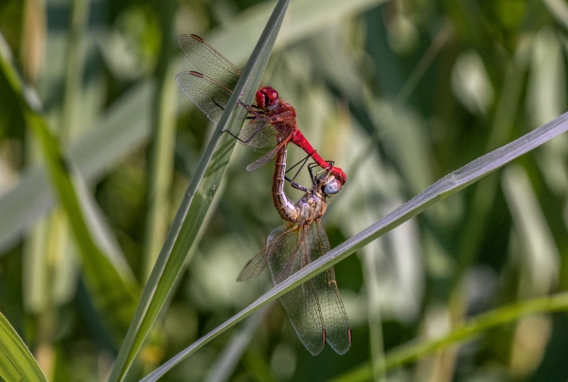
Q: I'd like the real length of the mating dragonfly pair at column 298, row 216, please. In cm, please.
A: approximately 6.9 centimeters
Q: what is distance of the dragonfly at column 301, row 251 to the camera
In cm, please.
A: approximately 17.5 centimeters
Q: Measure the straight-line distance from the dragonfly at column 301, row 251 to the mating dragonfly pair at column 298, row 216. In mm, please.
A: approximately 8 millimeters
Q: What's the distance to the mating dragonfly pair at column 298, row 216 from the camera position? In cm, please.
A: approximately 17.3 centimeters
